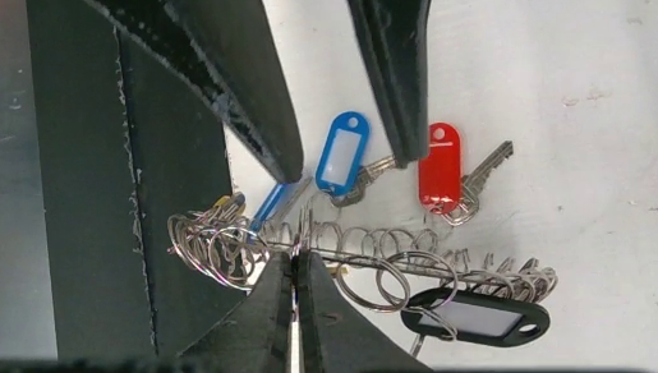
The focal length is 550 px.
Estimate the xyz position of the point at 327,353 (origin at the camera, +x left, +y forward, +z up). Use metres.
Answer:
(0.000, 0.079, -0.024)

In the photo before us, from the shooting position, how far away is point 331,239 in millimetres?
299

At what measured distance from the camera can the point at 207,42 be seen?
0.311 ft

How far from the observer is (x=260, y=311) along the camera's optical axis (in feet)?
0.323

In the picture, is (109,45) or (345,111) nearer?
(345,111)

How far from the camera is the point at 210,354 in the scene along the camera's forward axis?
0.079 m

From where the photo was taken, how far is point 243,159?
0.317 metres

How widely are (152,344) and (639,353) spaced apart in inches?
10.03

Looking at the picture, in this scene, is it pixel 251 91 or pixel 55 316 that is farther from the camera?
pixel 55 316

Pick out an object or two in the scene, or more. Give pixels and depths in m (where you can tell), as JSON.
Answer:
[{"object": "blue key", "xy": [343, 153], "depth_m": 0.296}, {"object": "keyring", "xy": [346, 252]}, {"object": "black tag", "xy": [474, 318], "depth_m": 0.164}, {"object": "red key", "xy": [438, 166]}]

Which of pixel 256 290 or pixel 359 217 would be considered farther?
pixel 359 217

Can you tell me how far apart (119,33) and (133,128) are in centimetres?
6.3

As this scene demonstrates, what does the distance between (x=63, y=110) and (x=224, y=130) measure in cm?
11.1

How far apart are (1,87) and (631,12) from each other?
37.7 centimetres

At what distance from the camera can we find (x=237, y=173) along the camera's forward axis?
1.039 ft

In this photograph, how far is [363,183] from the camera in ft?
0.988

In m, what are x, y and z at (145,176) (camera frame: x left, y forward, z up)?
(0.112, 0.329, 0.006)

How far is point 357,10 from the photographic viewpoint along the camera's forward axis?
0.090 metres
